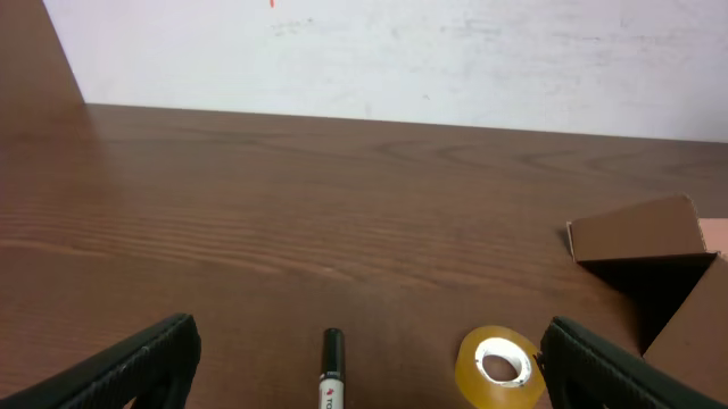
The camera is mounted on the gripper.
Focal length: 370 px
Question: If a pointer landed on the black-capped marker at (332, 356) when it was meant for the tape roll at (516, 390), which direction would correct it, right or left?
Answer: right

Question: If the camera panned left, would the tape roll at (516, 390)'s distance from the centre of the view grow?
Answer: yes

